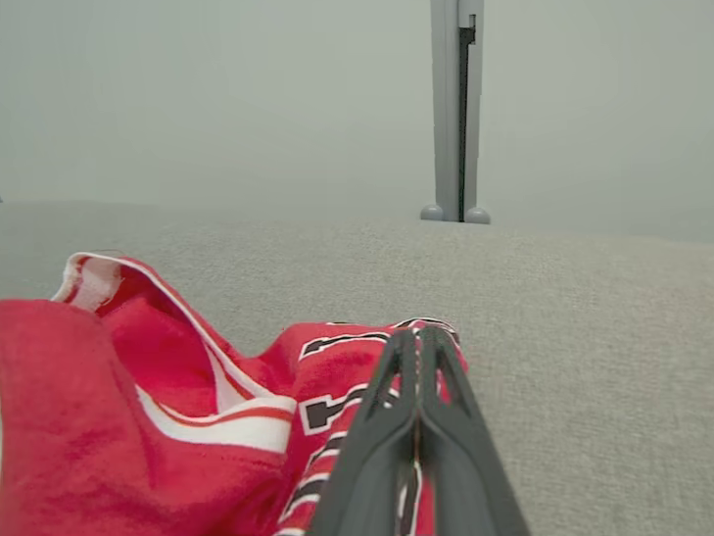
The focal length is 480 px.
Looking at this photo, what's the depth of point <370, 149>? 0.737 m
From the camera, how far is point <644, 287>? 0.304 m
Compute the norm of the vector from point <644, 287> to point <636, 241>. 0.073 m
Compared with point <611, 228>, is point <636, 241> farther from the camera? no
